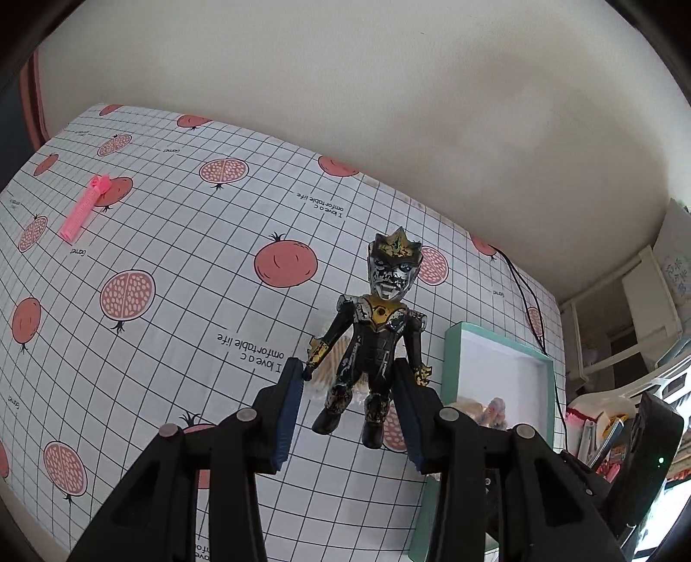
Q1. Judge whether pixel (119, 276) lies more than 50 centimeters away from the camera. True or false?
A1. False

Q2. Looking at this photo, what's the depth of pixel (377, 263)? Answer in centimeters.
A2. 11.7 centimeters

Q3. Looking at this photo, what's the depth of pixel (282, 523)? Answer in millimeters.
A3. 172 millimeters

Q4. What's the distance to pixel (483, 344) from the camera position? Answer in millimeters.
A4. 328 millimeters

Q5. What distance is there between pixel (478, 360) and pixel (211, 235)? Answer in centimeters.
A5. 36.9 centimeters

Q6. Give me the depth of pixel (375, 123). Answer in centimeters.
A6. 37.6 centimeters

